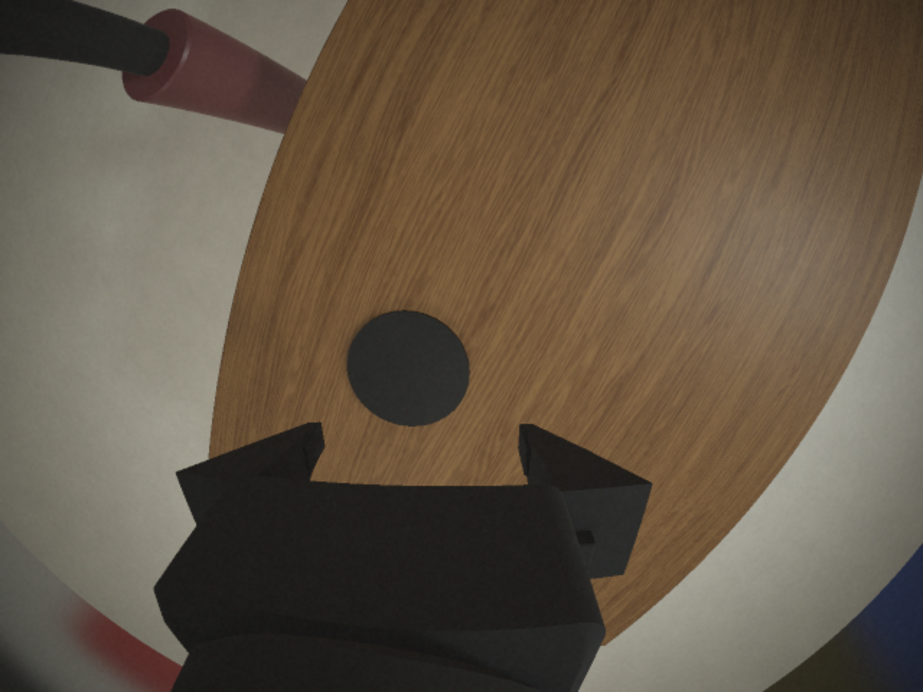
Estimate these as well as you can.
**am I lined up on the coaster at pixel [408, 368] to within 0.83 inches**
No

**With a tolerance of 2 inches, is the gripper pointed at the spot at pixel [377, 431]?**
No

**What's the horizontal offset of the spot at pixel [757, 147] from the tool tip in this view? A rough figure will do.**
The left/right displacement of the spot at pixel [757, 147] relative to the tool tip is 10 inches right.

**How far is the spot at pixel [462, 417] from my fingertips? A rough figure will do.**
The spot at pixel [462, 417] is located 7 inches from the end effector's fingertips.

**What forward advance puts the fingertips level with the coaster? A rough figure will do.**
The remaining forward travel before the fingers are even with the coaster is 6 inches.

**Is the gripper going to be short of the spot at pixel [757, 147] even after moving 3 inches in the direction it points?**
Yes

